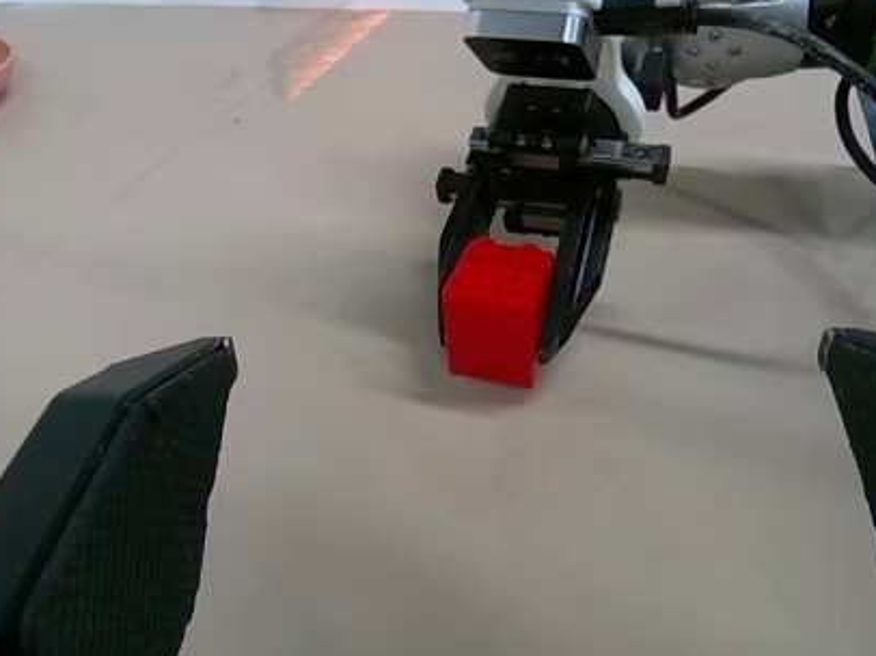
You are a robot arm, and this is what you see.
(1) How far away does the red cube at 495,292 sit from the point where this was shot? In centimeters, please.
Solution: 27.5 centimeters or so.
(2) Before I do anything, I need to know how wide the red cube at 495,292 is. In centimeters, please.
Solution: Maybe 3.3 centimeters.
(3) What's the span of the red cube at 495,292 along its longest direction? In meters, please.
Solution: I'd put the red cube at 495,292 at 0.046 meters.
